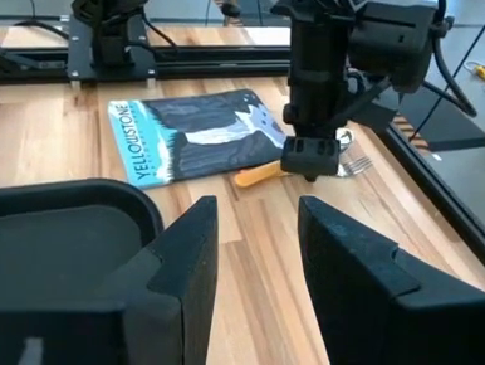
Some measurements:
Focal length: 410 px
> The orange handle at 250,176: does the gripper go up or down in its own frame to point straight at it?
Down.
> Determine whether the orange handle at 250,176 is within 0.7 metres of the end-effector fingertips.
Yes.
